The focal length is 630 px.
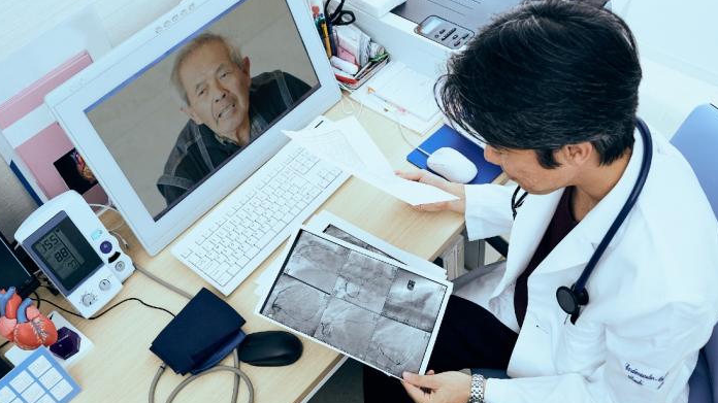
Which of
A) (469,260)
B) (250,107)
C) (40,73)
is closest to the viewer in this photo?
(40,73)

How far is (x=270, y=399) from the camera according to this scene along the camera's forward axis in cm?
110

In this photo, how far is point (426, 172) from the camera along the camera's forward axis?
4.51 ft

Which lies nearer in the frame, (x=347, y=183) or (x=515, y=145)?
(x=515, y=145)

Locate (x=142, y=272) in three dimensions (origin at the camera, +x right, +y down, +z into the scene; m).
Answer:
(-0.44, 0.15, 1.28)

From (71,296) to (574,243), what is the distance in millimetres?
937

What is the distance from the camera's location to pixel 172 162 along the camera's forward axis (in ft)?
4.07

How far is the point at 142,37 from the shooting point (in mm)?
1105

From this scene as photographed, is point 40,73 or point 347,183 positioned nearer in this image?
point 40,73

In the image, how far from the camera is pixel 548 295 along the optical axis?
47.7 inches

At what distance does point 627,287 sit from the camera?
1009 mm

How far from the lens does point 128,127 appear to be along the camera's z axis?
115cm

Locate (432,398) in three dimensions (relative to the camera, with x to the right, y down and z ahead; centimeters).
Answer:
(14, 36, 116)

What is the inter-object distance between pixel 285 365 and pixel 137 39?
638 millimetres

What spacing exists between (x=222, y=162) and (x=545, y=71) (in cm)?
73

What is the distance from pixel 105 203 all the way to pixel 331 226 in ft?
1.64

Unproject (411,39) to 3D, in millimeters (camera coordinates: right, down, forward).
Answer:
(126, -391, 1512)

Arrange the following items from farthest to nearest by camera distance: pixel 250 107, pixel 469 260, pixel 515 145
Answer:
1. pixel 469 260
2. pixel 250 107
3. pixel 515 145

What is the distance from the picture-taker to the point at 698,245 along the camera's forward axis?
995 millimetres

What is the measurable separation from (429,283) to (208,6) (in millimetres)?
667

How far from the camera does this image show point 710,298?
967 mm

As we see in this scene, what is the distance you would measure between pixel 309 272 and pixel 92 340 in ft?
1.43

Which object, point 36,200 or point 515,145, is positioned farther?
point 36,200
